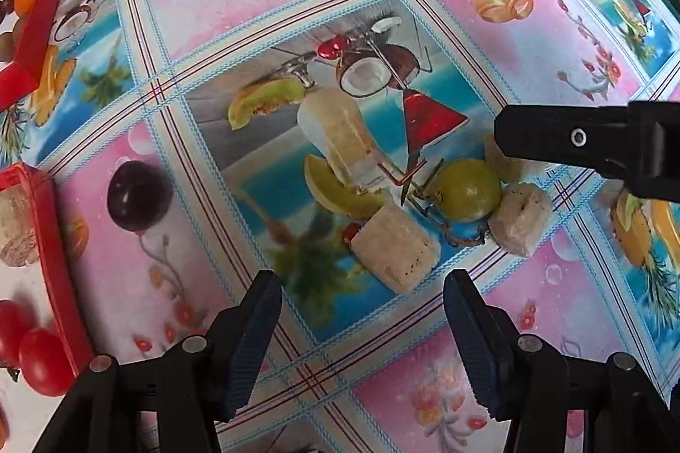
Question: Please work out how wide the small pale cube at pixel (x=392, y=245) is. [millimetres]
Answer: About 27 mm.

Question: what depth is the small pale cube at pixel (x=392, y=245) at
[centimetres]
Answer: 11.5 cm from the camera.

